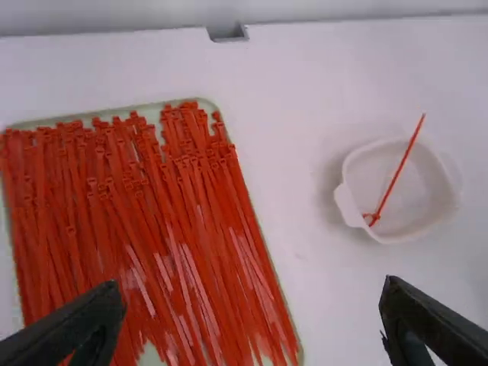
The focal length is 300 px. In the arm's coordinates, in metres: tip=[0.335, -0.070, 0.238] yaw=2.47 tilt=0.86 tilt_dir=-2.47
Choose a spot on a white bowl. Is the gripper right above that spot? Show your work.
White bowl: pixel (435, 221)
Where the gripper would land: (191, 301)
Error right in the image ≈ 0.345 m
Error up in the image ≈ 0.107 m
Image right, in the arm's axes = (cos(yaw), sin(yaw)) = (cos(2.47), sin(2.47)) = (-0.783, 0.622)
Image up, in the arm's axes = (-sin(yaw), cos(yaw)) = (-0.622, -0.783)
Move = error right * image right + error up * image up = 0.345 * (-0.783, 0.622) + 0.107 * (-0.622, -0.783) = (-0.337, 0.131) m
New position = tip + move = (0.335, -0.070) + (-0.337, 0.131) = (-0.002, 0.061) m
Distance to move = sqrt((-0.337)^2 + 0.131^2) = 0.362 m
Lined up (within 0.02 m)? 0.362 >= 0.02, so no
